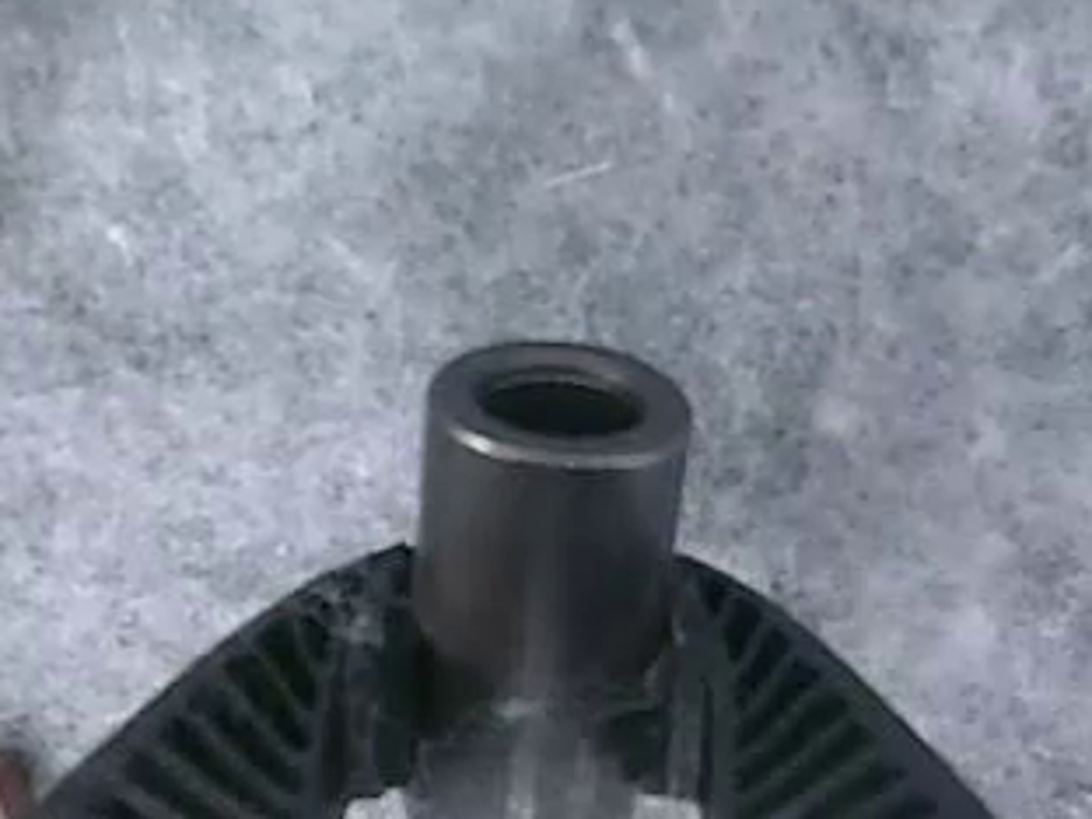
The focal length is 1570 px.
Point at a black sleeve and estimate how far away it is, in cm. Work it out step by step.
Position in the image: (551, 561)
Endpoints: (411, 599), (673, 615)
Apparent span = sqrt((673 - 411)**2 + (615 - 599)**2) = 262 px
Physical span ~ 1.9 cm
Depth = focal length * physical span / apparent span = 1570 * 1.9 / 262 = 11.4 cm
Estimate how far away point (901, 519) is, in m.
0.141
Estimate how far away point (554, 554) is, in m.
0.106
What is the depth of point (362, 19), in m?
0.134
